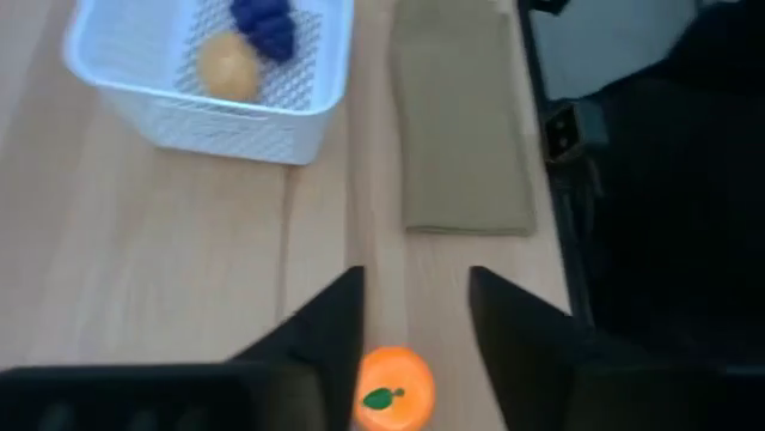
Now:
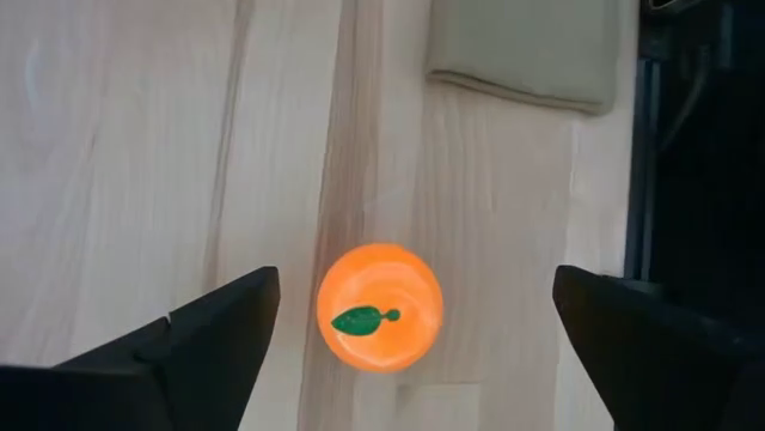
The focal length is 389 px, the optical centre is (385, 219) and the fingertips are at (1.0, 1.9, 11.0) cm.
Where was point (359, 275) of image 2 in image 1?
[376, 368]
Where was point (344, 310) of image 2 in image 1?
[368, 392]
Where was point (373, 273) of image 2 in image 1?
[384, 364]
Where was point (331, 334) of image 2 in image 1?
[361, 411]
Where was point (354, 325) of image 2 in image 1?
[376, 402]
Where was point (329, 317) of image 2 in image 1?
[359, 399]
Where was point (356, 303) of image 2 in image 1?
[375, 387]
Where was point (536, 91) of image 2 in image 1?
[480, 228]
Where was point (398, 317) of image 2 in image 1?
[403, 394]
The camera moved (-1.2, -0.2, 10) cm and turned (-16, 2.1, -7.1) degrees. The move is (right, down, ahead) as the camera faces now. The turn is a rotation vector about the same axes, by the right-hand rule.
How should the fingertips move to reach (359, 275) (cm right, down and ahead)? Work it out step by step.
Match in image 1: (376, 368)
Lens distortion: small
Without the rotation = (376, 368) rotated by (16, -2.1, 7.1) degrees = (352, 250)
Disparity in y = 250 − 275 = -25 px
Pixels from centre = 250 − 219 = 31 px
Depth = (focal length × move down − pixels from centre × move ahead) ÷ disparity = (389 × (-0.2) − 31 × 10) ÷ (-25) = (-77.8 − 310) ÷ (-25) = -387.8 ÷ (-25) = 15.5 cm
Right of the camera = (x − centre x) × depth ÷ focal length = (359 − 385) × 15.5 ÷ 389 = -1.0 cm
Down from the camera = (y − centre y) × depth ÷ focal length = (275 − 219) × 15.5 ÷ 389 = 2.2 cm
From the fingertips = (right, down, depth) − fingertips = (-1.0, 2.2, 15.5) − (1.0, 1.9, 11.0) = (-2.0, 0.3, 4.5) cm
Between the fingers? no
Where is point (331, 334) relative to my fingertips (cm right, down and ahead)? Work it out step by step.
Match in image 1: (361, 411)
Lens distortion: small
Without the rotation = (361, 411) rotated by (16, -2.1, 7.1) degrees = (334, 285)
Disparity in y = 285 − 334 = -49 px
Pixels from centre = 285 − 219 = 66 px
Depth = (focal length × move down − pixels from centre × move ahead) ÷ disparity = (389 × (-0.2) − 66 × 10) ÷ (-49) = (-77.8 − 660) ÷ (-49) = -737.8 ÷ (-49) = 15.1 cm
Right of the camera = (x − centre x) × depth ÷ focal length = (331 − 385) × 15.1 ÷ 389 = -2.1 cm
Down from the camera = (y − centre y) × depth ÷ focal length = (334 − 219) × 15.1 ÷ 389 = 4.5 cm
From the fingertips = (right, down, depth) − fingertips = (-2.1, 4.5, 15.1) − (1.0, 1.9, 11.0) = (-3.1, 2.6, 4.1) cm
Between the fingers? no
